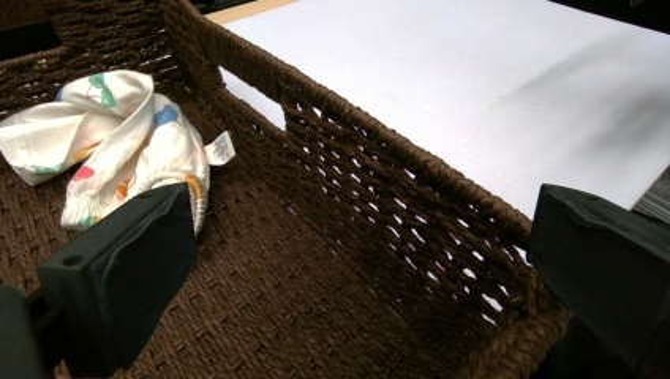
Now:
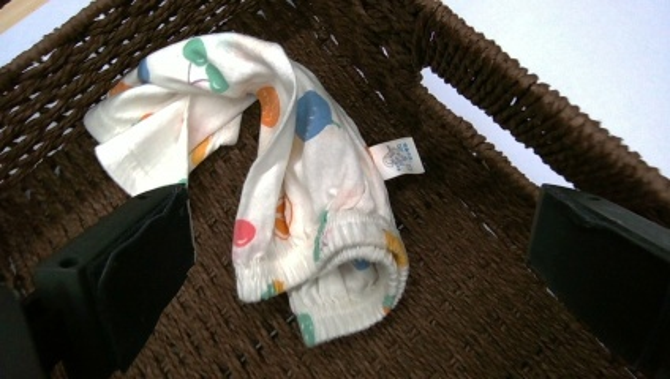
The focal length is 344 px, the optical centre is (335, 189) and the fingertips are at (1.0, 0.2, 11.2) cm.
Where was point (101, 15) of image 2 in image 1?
[44, 59]
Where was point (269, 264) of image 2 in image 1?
[98, 204]
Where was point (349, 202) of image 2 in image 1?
[174, 165]
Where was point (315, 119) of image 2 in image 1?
[164, 118]
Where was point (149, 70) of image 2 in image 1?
[63, 91]
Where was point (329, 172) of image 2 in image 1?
[165, 148]
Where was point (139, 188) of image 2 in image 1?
[19, 162]
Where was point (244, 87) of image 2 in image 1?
[127, 107]
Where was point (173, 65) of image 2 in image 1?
[79, 86]
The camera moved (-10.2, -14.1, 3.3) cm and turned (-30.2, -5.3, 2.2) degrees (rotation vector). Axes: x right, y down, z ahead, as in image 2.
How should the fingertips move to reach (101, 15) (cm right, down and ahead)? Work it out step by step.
Same point in image 1: (44, 59)
Lens distortion: small
Corrected for the turn = (44, 59) rotated by (30.2, 5.3, -2.2) degrees = (-24, -185)
Disparity in y = -185 - 15 = -200 px
Pixels from centre = -185 - 189 = -374 px
Depth = (focal length × move down - pixels from centre × move ahead) / disparity = (344 × (-14.1) - (-374) × 3.3) / (-200) = (-4850.4 - (-1234.2)) / (-200) = -3616.2 / (-200) = 18.1 cm
Right of the camera ≈ -12.4 cm
Down from the camera ≈ -9.3 cm
Offset = (right, down, depth) - fingertips = (-12.4, -9.3, 18.1) - (1.0, 0.2, 11.2) = (-13.4, -9.5, 6.9) cm
Between the fingers? no
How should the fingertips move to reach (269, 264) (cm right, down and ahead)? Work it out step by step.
Same point in image 1: (98, 204)
Lens distortion: small
Corrected for the turn = (98, 204) rotated by (30.2, 5.3, -2.2) degrees = (116, 23)
Disparity in y = 23 - 264 = -241 px
Pixels from centre = 23 - 189 = -166 px
Depth = (focal length × move down - pixels from centre × move ahead) / disparity = (344 × (-14.1) - (-166) × 3.3) / (-241) = (-4850.4 - (-547.8)) / (-241) = -4302.6 / (-241) = 17.9 cm
Right of the camera = (x - centre x) × depth / focal length = (269 - 335) × 17.9 / 344 = -3.4 cm
Down from the camera = (y - centre y) × depth / focal length = (264 - 189) × 17.9 / 344 = 3.9 cm
Offset = (right, down, depth) - fingertips = (-3.4, 3.9, 17.9) - (1.0, 0.2, 11.2) = (-4.4, 3.7, 6.7) cm
Between the fingers? no
